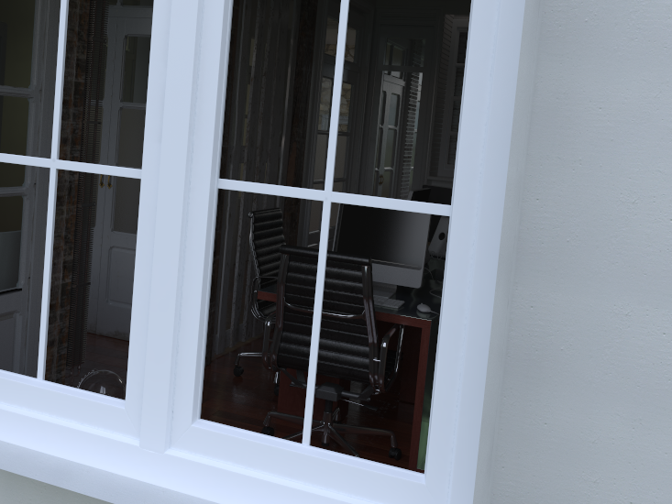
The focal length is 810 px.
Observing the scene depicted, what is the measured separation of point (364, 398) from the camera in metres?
3.85

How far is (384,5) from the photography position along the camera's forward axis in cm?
732

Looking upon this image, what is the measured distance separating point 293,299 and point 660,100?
2.31 meters

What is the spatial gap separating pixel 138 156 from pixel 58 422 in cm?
357

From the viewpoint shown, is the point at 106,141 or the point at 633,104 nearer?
the point at 633,104

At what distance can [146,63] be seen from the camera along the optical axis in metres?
5.27

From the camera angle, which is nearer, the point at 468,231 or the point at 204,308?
the point at 468,231

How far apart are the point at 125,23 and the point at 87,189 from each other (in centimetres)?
190

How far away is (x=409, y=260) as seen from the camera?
13.4 ft

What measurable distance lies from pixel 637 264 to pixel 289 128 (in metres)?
4.52

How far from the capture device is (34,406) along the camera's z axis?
2055 mm

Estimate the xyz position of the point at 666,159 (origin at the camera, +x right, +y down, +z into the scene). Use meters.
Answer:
(0.64, -0.18, 1.61)

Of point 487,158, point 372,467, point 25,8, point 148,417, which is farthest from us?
point 25,8

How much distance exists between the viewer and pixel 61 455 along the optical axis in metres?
2.02

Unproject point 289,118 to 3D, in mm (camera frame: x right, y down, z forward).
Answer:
(-346, -987, 5944)

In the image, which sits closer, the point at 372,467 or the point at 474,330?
the point at 474,330

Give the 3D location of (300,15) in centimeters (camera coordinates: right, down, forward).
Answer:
(-26, -176, 590)

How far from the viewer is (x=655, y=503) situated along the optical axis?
169cm

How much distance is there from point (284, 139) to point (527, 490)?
4.42 metres

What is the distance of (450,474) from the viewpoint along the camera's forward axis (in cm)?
170

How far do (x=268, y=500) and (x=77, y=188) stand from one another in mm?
2403

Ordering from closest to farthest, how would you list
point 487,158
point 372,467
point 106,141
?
point 487,158, point 372,467, point 106,141

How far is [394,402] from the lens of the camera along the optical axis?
4.84m
